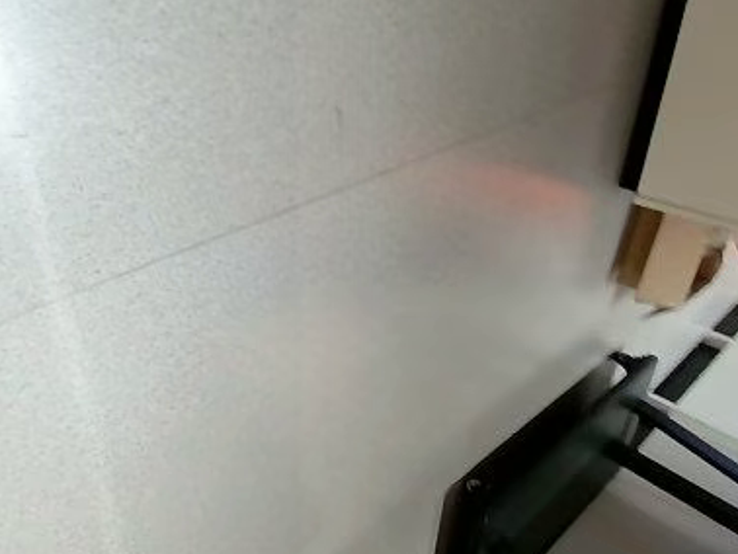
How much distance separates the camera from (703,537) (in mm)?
1442

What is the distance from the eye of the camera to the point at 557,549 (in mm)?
1400

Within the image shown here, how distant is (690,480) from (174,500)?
1.289m

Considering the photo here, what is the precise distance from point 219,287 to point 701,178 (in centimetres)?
91.7

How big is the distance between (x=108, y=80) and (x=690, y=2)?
3.269 feet

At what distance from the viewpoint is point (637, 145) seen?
3.955 feet

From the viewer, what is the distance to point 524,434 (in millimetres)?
1288

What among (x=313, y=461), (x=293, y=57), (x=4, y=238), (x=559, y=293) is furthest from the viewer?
(x=559, y=293)

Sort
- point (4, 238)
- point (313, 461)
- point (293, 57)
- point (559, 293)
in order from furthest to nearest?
point (559, 293), point (313, 461), point (293, 57), point (4, 238)

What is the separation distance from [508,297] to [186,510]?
63.9cm

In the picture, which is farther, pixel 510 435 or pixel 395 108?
pixel 510 435

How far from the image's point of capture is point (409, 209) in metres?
0.791

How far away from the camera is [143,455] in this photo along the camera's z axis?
0.586 metres

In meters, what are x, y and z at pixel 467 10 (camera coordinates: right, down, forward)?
(0.114, -0.323, 0.749)

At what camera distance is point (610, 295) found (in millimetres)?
1384

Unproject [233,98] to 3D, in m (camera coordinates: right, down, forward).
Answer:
(-0.127, -0.171, 0.538)

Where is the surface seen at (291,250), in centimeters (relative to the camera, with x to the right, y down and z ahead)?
(-8.7, -2.9, 65.6)

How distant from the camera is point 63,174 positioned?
1.433 ft

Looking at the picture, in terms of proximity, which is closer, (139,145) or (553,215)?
(139,145)

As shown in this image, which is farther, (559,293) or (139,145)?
(559,293)

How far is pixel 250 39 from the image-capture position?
0.534m

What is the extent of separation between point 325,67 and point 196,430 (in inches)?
16.52

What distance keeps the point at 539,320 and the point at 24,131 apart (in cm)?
97.4
